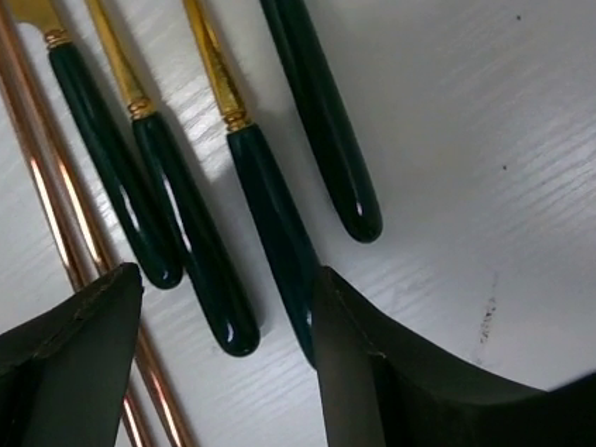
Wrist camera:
Where should a robot be, right or left of the teal handle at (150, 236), to push it away from the side edge of the picture it's nearest?
Answer: left
What sign is the teal handle's horizontal offset from centre if leftward counts as positive, positive or negative?
Answer: positive
